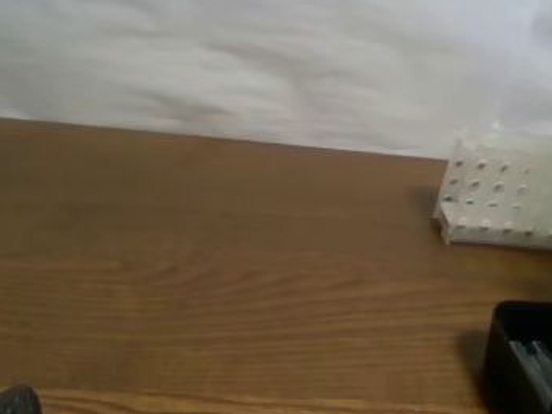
Please compare point column 226, row 363 and the rack near column 549, row 195 and say which is nearer to the camera. Format: JSON
Answer: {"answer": "point column 226, row 363"}
Point column 169, row 136 closer than 850 mm to the lens? Format: JSON
Answer: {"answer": true}
Could you figure out which of point column 309, row 120 and point column 85, row 405 is farther away? Format: JSON
Answer: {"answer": "point column 309, row 120"}
Can you estimate how far the rack near column 549, row 195 is from point column 226, row 363 (mm)? A rough figure will do. Format: JSON
Answer: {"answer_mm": 330}
What distance is there between point column 169, row 136 and point column 45, row 400 (mm)? A rough figure will do. Format: JSON
Answer: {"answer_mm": 385}
